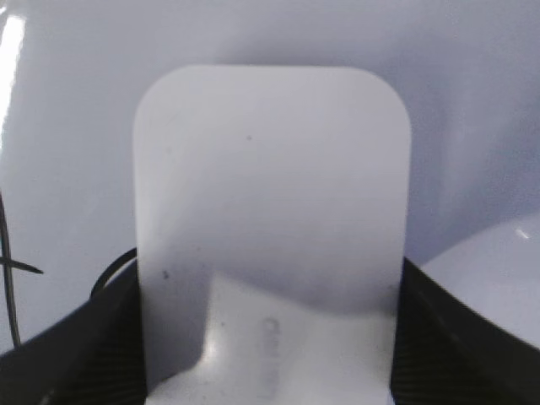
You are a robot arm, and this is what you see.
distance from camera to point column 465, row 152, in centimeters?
12.5 cm.

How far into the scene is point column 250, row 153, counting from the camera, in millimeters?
97 mm.

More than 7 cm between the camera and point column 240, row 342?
Yep.

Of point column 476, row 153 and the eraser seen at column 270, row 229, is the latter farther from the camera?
Nope.

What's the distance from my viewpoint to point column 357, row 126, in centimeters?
9.7 cm.

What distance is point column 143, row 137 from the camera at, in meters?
0.094 m.

